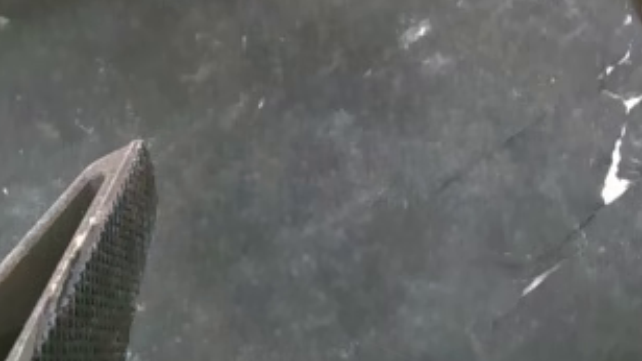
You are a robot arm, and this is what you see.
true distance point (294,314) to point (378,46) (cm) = 11.7
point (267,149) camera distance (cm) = 27.6
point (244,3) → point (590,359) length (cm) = 21.2
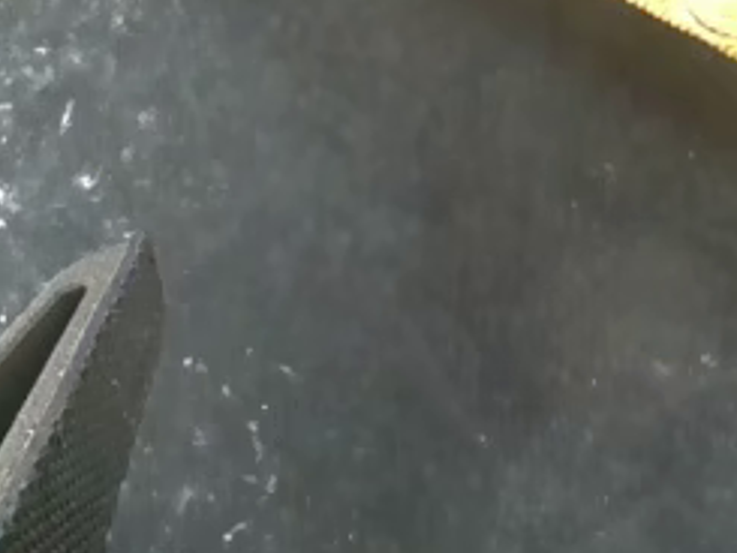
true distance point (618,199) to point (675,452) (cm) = 7.2
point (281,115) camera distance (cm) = 30.1
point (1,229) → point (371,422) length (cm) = 13.4
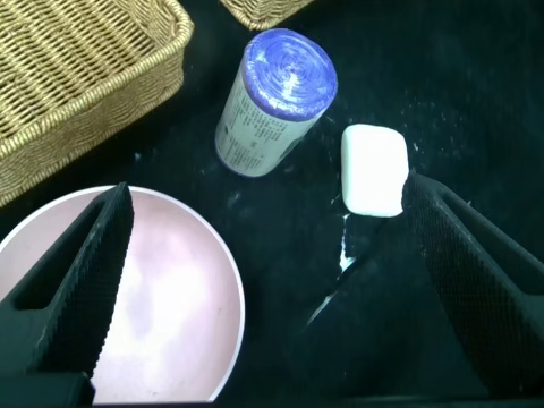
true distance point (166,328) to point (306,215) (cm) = 15.2
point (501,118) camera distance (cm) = 44.2
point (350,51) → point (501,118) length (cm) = 19.3
